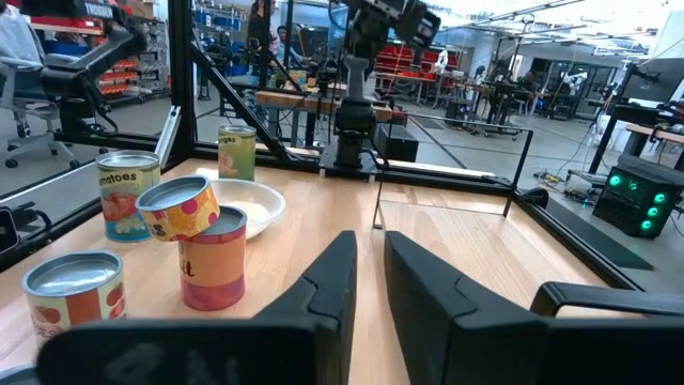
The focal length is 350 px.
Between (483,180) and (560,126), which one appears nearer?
(483,180)

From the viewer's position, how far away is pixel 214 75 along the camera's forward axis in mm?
699

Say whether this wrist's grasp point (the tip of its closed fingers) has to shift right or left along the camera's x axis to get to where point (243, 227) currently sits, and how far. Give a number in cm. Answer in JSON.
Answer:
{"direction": "left", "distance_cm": 10.1}

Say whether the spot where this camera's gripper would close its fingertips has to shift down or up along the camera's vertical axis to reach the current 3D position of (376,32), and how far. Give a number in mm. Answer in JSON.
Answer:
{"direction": "up", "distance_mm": 274}

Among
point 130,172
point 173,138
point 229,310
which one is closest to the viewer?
point 229,310

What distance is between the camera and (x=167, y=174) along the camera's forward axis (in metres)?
0.659

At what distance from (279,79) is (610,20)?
415.7 centimetres

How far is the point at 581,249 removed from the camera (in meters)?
0.535

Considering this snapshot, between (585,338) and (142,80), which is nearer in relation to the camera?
(585,338)

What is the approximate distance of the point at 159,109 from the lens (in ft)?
13.932

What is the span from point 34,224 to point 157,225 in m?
0.272

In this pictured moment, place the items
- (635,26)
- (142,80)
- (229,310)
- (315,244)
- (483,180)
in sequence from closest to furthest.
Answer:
(229,310), (315,244), (483,180), (635,26), (142,80)

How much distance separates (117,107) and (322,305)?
4.914m

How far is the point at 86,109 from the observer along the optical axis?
0.750 meters

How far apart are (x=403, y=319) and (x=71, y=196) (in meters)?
2.682

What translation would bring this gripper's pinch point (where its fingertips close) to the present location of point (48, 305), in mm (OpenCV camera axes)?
(-223, 63, 143)

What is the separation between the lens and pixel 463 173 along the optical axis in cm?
85.3

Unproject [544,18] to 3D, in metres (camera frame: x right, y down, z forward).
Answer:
(2.471, -2.109, 4.161)

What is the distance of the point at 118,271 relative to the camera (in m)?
0.284

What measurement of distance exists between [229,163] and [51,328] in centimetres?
33.4

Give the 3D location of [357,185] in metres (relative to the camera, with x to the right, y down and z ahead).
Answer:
(0.037, -0.017, 0.719)

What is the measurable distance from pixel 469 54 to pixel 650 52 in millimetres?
1959

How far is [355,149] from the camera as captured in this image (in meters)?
0.754

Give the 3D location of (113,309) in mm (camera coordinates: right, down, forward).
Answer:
(-185, 95, 283)

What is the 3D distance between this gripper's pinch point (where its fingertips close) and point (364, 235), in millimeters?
413

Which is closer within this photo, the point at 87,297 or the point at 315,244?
the point at 87,297

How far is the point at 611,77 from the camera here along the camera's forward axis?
4.257 meters
